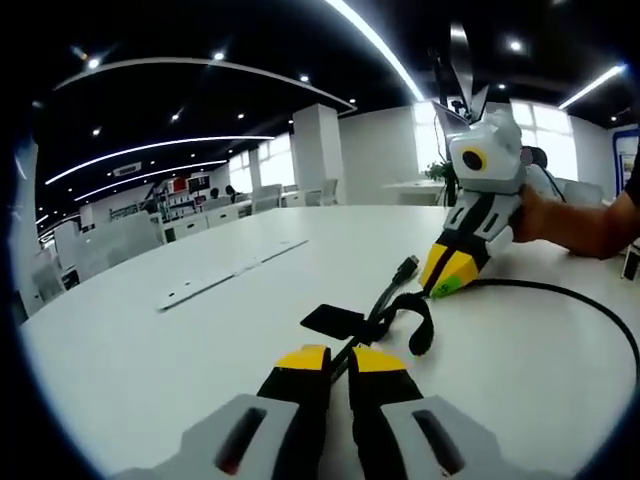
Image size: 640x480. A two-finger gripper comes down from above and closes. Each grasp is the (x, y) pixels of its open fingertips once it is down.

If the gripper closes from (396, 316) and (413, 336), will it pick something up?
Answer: No

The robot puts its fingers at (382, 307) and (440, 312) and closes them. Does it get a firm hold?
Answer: No

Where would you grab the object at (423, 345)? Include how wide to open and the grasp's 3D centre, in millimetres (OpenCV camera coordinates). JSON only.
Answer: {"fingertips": [[375, 307], [447, 358]], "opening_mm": 76, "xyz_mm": [51, 59, 132]}

